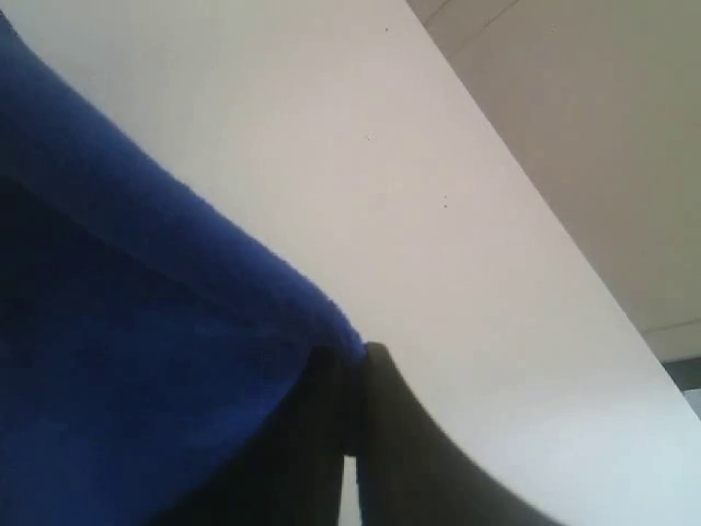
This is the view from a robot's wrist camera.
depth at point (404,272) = 0.283m
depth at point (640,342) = 0.390m
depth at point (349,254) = 0.266m
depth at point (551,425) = 0.303m
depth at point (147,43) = 0.244m
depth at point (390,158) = 0.311m
